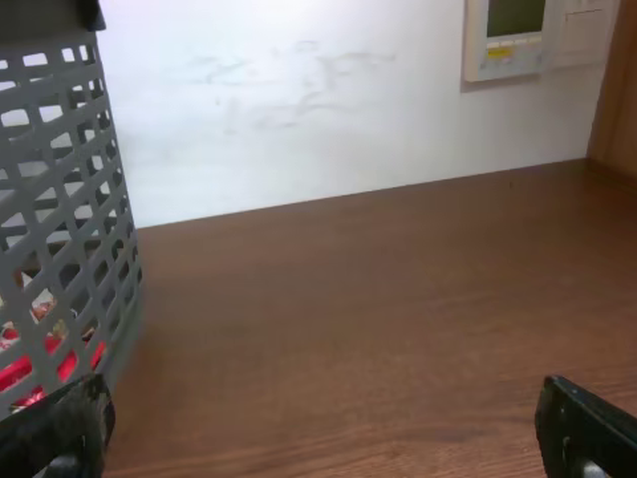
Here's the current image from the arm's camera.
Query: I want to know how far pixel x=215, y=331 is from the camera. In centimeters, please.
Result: approximately 39.2 cm
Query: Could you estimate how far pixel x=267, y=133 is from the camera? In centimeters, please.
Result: approximately 58.8 cm
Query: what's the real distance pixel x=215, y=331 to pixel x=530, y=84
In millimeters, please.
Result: approximately 553 mm
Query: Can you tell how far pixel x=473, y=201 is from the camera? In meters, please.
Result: approximately 0.584 m
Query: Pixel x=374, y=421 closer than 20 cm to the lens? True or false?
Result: false
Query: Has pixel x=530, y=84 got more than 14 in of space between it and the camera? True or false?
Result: true
